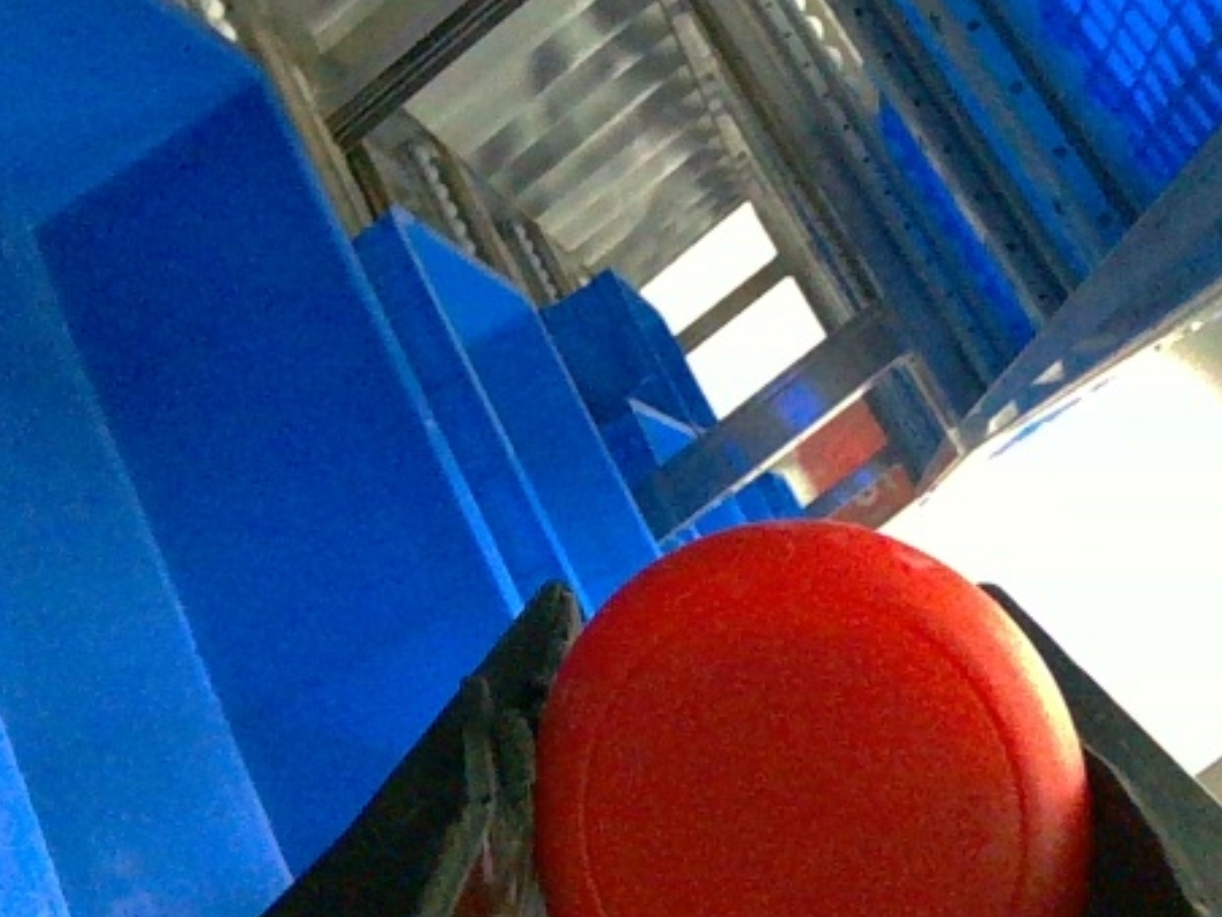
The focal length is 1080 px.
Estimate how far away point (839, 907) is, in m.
0.068
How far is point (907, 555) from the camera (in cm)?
7.5
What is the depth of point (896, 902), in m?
0.068
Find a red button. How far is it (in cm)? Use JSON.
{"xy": [812, 772], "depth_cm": 7.0}
